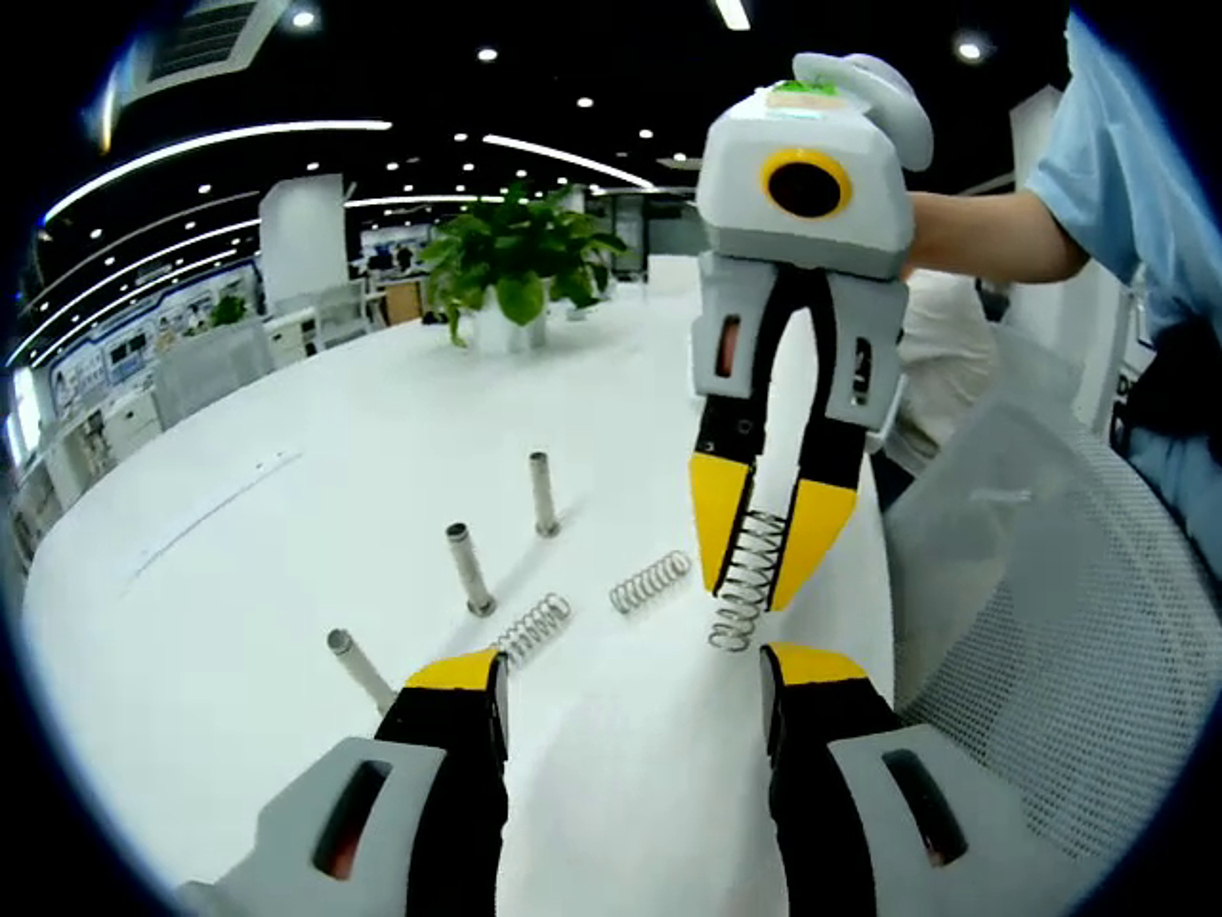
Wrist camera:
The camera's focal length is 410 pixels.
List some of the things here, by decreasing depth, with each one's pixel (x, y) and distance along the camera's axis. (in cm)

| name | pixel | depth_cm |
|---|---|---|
| gray mesh chair | [340, 316] | 227.9 |
| green potted plant | [512, 255] | 53.4 |
| metal pin | [547, 522] | 27.0 |
| metal pin | [480, 600] | 20.6 |
| metal pin | [340, 642] | 11.9 |

